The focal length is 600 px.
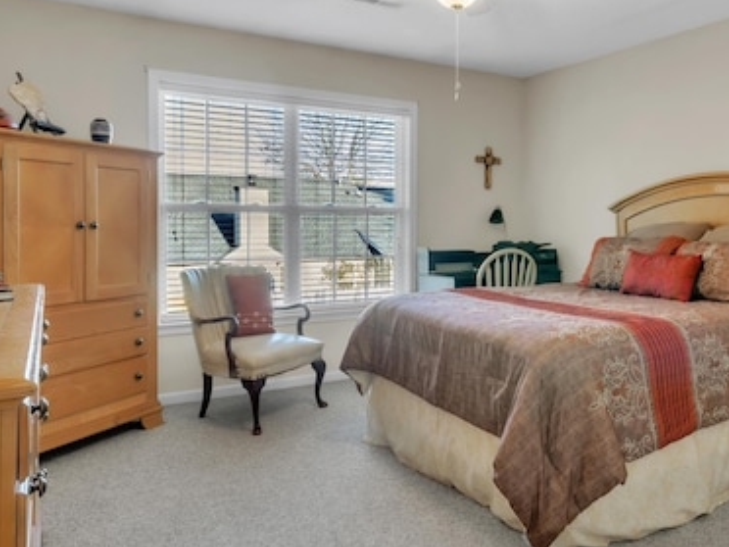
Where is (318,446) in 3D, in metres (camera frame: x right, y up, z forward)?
(-0.23, -0.93, 3.40)

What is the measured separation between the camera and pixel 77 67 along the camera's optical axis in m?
3.91

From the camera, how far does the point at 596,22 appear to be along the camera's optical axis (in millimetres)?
3721

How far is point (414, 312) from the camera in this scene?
3.07 m

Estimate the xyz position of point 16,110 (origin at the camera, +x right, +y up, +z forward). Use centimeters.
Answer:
(-201, 97, 385)

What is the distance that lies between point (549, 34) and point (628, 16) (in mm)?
577

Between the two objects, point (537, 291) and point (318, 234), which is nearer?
point (537, 291)

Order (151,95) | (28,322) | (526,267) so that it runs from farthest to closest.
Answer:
(526,267)
(151,95)
(28,322)

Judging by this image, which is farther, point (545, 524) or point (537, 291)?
point (537, 291)

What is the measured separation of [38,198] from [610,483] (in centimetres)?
299

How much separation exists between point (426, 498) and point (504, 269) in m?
2.64

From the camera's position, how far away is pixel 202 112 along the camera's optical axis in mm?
4338

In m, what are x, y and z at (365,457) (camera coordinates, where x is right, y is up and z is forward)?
(0.02, -0.95, 3.21)

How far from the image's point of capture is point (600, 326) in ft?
7.75

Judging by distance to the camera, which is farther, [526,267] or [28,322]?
[526,267]

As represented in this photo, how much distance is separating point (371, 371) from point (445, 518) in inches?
39.5

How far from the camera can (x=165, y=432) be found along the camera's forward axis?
12.3 feet

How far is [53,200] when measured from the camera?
11.0 feet

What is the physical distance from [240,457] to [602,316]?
1961 millimetres

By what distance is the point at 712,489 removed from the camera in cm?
244

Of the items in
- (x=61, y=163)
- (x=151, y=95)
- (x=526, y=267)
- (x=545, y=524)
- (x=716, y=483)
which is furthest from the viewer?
(x=526, y=267)

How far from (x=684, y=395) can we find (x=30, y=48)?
3.99 m

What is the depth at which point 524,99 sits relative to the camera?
17.6ft
